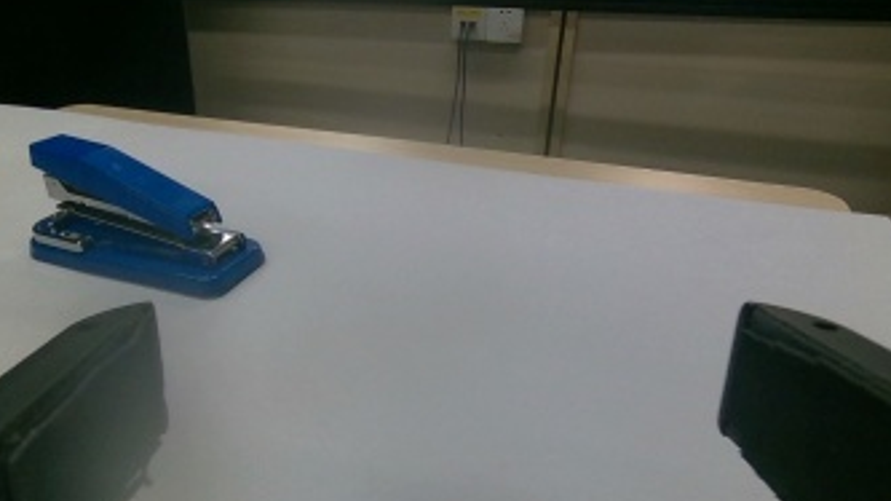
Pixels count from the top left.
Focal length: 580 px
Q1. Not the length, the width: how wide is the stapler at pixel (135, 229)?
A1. 5.7 cm

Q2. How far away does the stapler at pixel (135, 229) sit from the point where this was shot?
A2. 30.6 cm

